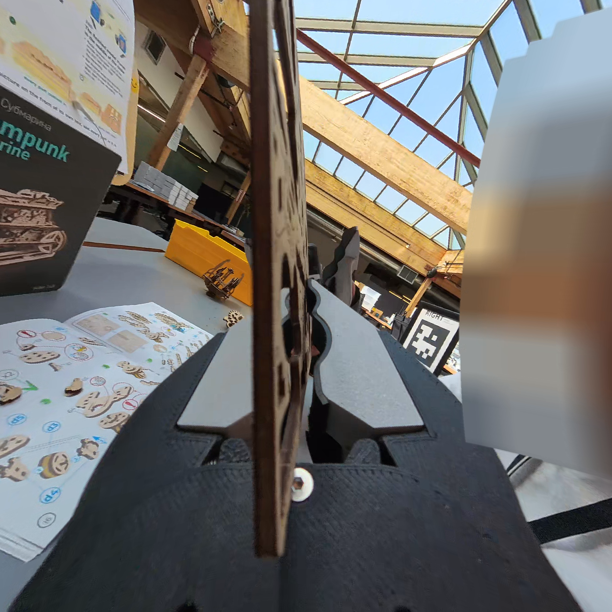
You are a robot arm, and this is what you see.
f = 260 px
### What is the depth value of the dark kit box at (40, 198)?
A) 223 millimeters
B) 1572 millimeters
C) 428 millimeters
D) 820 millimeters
A

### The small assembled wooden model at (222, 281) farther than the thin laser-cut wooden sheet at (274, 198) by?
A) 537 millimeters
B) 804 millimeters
A

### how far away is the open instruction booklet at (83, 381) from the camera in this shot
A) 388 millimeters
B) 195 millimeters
B

